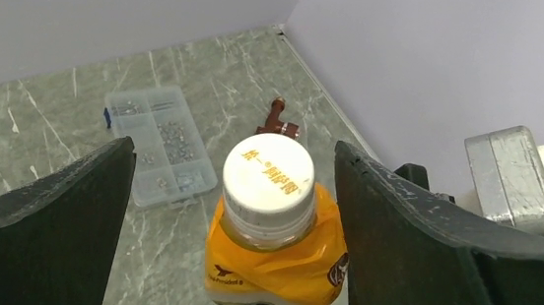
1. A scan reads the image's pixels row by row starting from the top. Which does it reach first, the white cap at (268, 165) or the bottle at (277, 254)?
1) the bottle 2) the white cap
2
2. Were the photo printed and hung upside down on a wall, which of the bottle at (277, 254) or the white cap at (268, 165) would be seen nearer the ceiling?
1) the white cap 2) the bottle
2
